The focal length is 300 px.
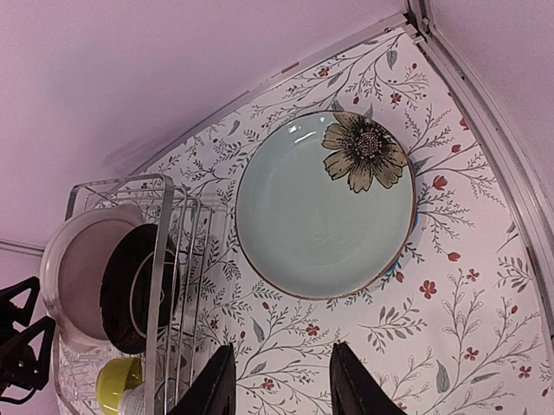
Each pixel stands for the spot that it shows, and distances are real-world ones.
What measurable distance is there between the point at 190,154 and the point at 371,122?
0.969 ft

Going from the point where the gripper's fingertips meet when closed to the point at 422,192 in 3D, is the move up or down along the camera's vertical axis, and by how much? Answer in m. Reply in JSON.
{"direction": "up", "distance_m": 0.066}

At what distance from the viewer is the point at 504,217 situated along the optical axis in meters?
0.224

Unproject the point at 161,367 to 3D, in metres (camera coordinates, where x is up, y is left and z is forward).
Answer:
(-0.251, 0.182, 0.389)

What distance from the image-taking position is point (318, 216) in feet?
0.996

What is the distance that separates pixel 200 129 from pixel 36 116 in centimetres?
28.6

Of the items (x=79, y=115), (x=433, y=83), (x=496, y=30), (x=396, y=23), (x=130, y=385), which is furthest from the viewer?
(x=79, y=115)

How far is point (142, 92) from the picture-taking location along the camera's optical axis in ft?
1.284

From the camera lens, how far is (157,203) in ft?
1.555

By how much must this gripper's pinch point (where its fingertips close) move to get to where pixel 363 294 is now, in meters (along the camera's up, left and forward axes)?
(-0.036, -0.084, 0.185)

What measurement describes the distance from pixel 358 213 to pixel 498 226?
14.1cm

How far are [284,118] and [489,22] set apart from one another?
27.6 cm

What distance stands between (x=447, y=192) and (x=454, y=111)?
0.301ft

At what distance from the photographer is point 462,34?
0.875 feet

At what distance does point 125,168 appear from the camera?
546mm

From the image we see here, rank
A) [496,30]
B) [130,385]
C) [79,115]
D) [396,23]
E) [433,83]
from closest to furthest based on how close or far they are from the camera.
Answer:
[496,30] < [433,83] < [130,385] < [396,23] < [79,115]

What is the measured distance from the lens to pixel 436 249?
0.830 ft

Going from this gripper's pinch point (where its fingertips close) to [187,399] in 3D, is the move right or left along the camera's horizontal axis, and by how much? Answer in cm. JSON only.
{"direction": "left", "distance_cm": 2.4}

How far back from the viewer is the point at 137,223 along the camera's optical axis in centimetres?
36.3

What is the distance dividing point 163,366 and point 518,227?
0.496 meters

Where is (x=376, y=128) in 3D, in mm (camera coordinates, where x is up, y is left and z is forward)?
(77, -98, 277)

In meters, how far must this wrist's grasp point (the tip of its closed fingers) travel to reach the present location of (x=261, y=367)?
0.259

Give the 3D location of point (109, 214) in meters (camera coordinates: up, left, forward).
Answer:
(-0.011, 0.208, 0.324)

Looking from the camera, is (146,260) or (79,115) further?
(79,115)

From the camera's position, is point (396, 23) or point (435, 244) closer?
point (435, 244)

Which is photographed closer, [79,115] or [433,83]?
[433,83]

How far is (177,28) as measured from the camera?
0.312 meters
